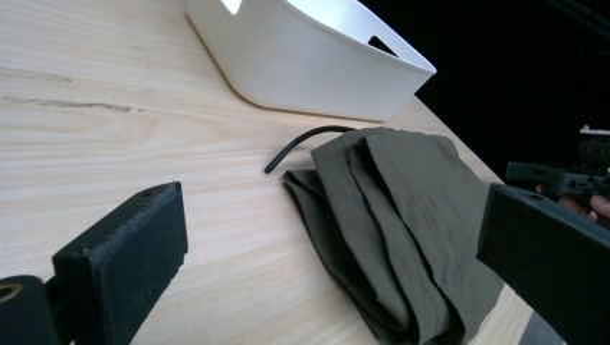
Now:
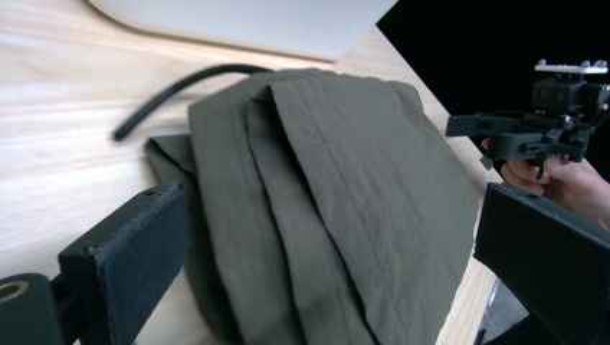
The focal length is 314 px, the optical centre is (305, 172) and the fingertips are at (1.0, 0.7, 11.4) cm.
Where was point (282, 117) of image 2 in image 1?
[373, 155]
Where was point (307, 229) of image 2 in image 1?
[392, 221]
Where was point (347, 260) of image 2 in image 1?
[418, 241]
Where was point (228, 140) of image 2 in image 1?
[338, 170]
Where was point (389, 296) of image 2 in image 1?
[447, 269]
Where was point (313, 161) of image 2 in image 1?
[392, 181]
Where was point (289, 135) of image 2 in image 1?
[378, 166]
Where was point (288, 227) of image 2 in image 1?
[381, 219]
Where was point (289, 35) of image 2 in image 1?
[357, 105]
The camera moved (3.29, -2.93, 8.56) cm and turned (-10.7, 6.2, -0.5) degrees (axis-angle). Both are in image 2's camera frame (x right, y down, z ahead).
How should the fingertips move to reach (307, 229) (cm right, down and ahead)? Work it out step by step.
In image 1: (392, 221)
Lens distortion: small
With the camera's turn undone = (392, 221) rotated by (10.7, -6.2, 0.5) degrees = (355, 162)
Parallax in y = 162 - 229 = -67 px
Pixels from centre = 162 - 172 = -10 px
Depth = (focal length · move down - pixels from centre · move ahead) / parallax = (314 · (-2.93) - (-10) · 8.56) / (-67) = (-920.02 - (-85.6)) / (-67) = -834.42 / (-67) = 12.5 cm
Right of the camera = (x - centre x) · depth / focal length = (307 - 305) · 12.5 / 314 = 0.1 cm
Down from the camera = (y - centre y) · depth / focal length = (229 - 172) · 12.5 / 314 = 2.3 cm
From the fingertips = (right, down, depth) - fingertips = (0.1, 2.3, 12.5) - (1.0, 0.7, 11.4) = (-0.9, 1.6, 1.1) cm
Would the fingertips close on that exact spot? maybe
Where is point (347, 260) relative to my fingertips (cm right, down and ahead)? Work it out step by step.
In image 1: (418, 241)
Lens distortion: small
With the camera's turn undone = (418, 241) rotated by (10.7, -6.2, 0.5) degrees = (378, 181)
Parallax in y = 181 - 260 = -79 px
Pixels from centre = 181 - 172 = 9 px
Depth = (focal length · move down - pixels from centre · move ahead) / parallax = (314 · (-2.93) - 9 · 8.56) / (-79) = (-920.02 - 77.04) / (-79) = -997.06 / (-79) = 12.6 cm
Right of the camera = (x - centre x) · depth / focal length = (347 - 305) · 12.6 / 314 = 1.7 cm
Down from the camera = (y - centre y) · depth / focal length = (260 - 172) · 12.6 / 314 = 3.5 cm
From the fingertips = (right, down, depth) - fingertips = (1.7, 3.5, 12.6) - (1.0, 0.7, 11.4) = (0.7, 2.8, 1.2) cm
Would the fingertips close on that exact spot? no
